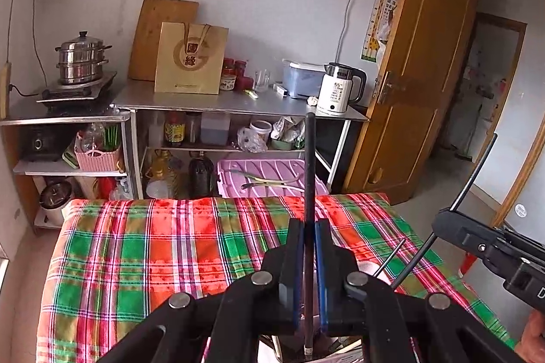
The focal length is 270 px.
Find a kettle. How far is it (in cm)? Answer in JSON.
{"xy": [336, 86], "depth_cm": 121.5}
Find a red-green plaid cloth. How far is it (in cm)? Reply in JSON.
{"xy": [120, 257], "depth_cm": 33.9}
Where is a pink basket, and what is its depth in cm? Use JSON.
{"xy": [94, 160], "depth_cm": 84.3}
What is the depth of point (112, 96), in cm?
91.9
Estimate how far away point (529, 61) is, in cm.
193.5
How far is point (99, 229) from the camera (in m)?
0.364
